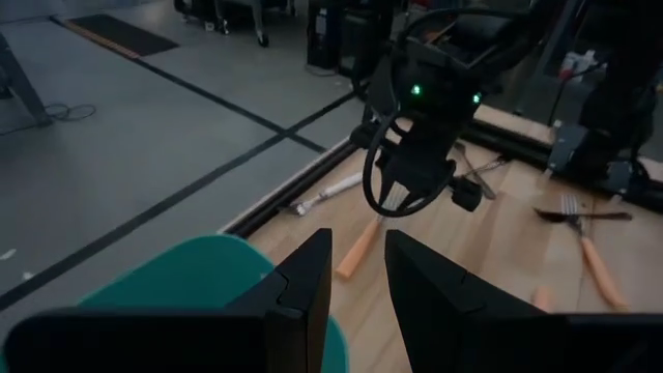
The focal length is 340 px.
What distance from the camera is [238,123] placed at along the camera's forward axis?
227.0 cm

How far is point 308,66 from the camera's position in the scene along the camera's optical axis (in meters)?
3.109

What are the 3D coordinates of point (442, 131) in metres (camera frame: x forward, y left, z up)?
(0.362, -0.118, 0.063)

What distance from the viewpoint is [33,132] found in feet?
6.712

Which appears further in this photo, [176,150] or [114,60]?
[114,60]

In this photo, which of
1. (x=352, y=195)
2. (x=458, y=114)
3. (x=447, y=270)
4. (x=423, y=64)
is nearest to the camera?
(x=447, y=270)

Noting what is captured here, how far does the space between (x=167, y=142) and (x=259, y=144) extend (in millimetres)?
562

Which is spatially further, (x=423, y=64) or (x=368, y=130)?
(x=368, y=130)

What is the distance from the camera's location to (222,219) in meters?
1.602

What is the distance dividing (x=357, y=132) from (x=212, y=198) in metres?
1.431

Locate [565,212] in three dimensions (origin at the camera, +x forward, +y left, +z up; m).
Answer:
(0.530, -0.369, -0.037)

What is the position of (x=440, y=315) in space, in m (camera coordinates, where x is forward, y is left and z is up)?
(0.066, -0.021, -0.025)

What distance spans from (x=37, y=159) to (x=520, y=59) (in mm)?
2388

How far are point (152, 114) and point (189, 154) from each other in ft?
1.922

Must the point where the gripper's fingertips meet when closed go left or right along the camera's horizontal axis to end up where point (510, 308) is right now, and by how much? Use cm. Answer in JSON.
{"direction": "right", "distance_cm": 2.1}

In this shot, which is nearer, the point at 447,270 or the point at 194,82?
the point at 447,270

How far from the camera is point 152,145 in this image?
2018 mm

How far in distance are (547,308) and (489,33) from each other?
12.62 inches

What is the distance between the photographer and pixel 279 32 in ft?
12.400

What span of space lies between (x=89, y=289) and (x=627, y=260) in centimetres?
160.7

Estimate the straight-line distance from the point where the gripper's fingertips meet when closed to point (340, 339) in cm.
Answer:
15.5

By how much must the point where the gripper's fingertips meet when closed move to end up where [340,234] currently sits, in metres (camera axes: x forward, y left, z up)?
(0.361, 0.001, -0.044)

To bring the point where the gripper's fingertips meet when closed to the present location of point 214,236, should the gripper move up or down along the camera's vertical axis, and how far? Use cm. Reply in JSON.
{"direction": "down", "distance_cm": 2.3}

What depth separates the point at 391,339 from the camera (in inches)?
14.29

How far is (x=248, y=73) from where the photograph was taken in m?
2.917

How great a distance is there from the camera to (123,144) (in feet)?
6.588

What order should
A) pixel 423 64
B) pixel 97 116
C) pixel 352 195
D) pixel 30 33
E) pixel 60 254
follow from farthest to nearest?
pixel 30 33, pixel 97 116, pixel 60 254, pixel 352 195, pixel 423 64
